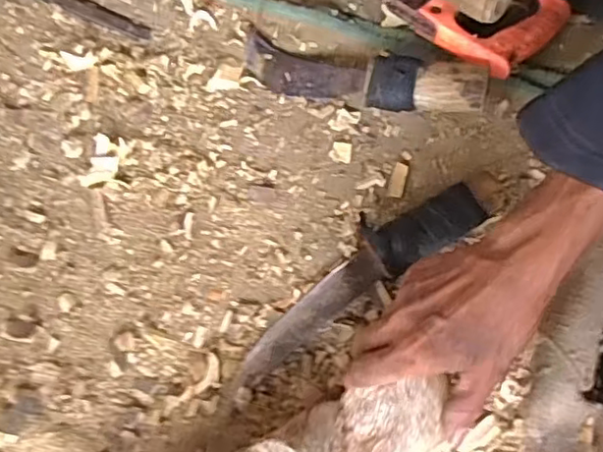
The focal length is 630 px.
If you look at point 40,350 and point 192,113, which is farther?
point 192,113

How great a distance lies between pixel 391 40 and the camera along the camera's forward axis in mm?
622

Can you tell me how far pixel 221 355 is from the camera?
536mm

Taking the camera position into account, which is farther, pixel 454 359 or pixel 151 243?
pixel 151 243

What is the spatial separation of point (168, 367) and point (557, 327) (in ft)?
1.07

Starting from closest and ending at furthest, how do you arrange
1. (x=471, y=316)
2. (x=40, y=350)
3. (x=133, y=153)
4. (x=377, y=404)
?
(x=471, y=316)
(x=377, y=404)
(x=40, y=350)
(x=133, y=153)

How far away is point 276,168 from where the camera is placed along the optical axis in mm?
590

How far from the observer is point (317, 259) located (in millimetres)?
559

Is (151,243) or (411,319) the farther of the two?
(151,243)

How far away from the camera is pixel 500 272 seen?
0.40 metres

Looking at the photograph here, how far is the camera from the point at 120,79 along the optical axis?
623mm

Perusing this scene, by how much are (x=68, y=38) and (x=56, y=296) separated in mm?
267

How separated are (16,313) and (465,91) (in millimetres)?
446

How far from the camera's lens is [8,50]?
0.64 metres

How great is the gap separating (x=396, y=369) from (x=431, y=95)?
0.26 meters

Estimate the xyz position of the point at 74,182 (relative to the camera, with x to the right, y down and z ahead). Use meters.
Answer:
(-0.215, -0.041, 0.594)

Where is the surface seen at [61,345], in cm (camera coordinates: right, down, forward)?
(-20.9, 10.4, 54.7)

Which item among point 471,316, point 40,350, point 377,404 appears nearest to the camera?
point 471,316

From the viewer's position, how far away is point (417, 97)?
0.57m

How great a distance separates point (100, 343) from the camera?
1.792 feet

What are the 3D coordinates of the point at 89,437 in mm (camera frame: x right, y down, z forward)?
(-174, 174, 517)

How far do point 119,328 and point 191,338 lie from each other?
0.07m

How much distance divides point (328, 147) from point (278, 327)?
17.6 cm
